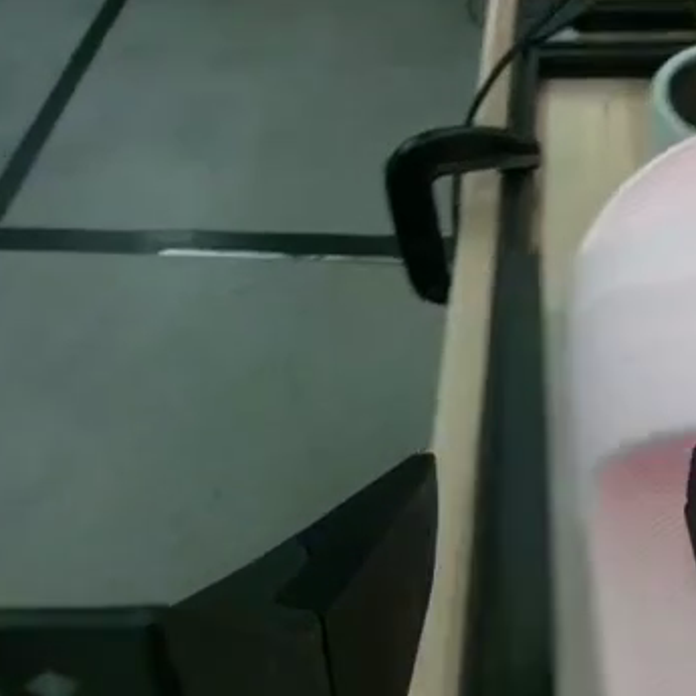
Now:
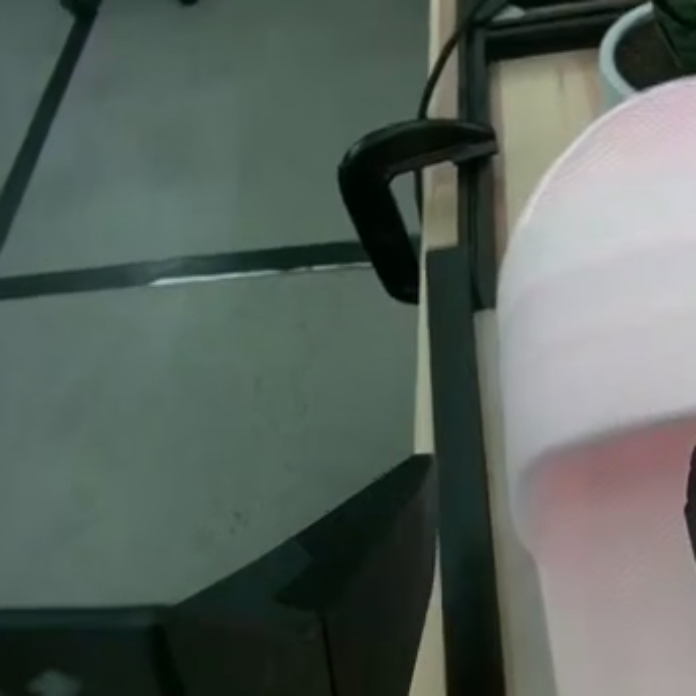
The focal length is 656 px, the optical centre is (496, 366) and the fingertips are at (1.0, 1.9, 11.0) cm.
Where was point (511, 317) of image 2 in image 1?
[575, 326]
